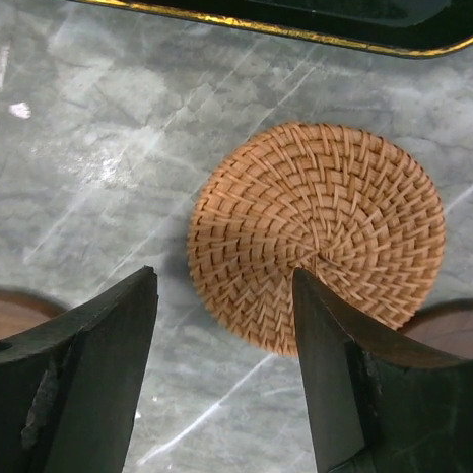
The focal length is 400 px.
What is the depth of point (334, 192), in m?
0.144
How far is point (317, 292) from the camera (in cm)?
11.4
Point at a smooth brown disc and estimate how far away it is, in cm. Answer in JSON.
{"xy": [466, 328], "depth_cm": 16.5}
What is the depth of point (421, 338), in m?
0.166
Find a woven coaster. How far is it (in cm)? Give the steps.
Position in the image: (326, 199)
Edges: (190, 265), (440, 200)
Apparent size = sqrt((440 - 190)**2 + (265 - 200)**2) = 258 px
Real size ~ 9.6 cm
Depth = focal length * real size / apparent size = 400 * 9.6 / 258 = 14.9 cm
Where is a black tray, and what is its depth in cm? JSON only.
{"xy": [414, 21], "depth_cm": 12.7}
